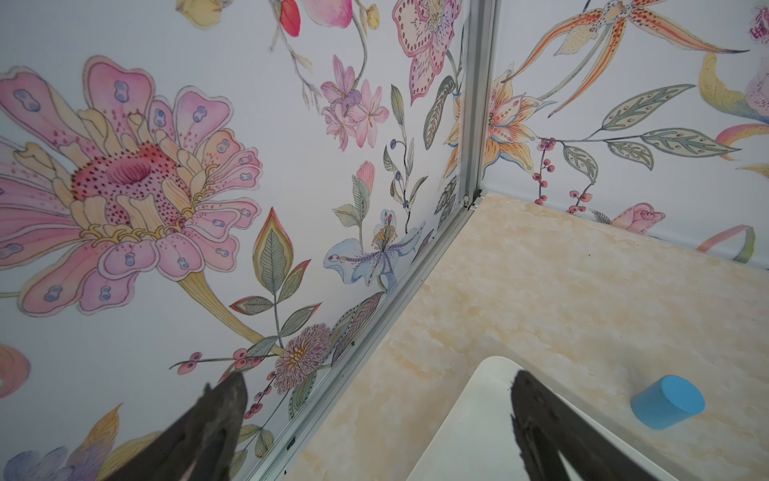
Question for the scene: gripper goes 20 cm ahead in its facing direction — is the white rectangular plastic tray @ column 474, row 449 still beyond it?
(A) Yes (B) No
(B)
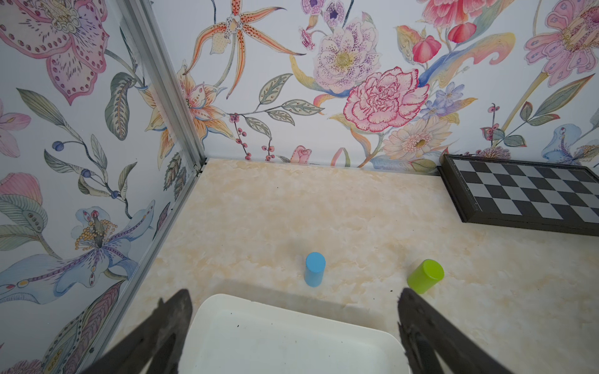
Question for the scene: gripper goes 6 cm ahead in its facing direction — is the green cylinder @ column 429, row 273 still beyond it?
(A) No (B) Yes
(B)
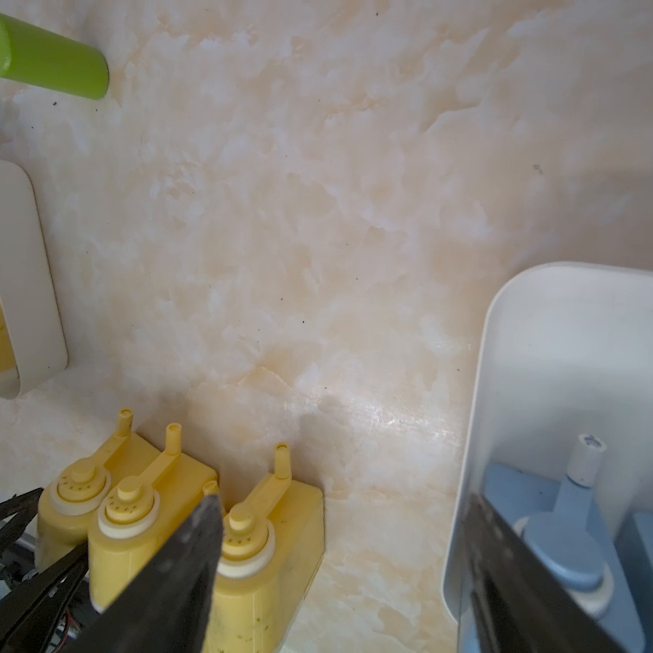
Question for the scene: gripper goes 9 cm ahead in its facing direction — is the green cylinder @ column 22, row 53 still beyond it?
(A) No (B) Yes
(B)
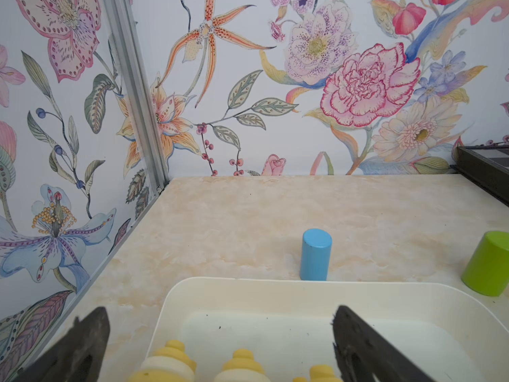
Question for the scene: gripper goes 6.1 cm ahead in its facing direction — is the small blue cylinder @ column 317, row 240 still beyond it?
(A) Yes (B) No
(A)
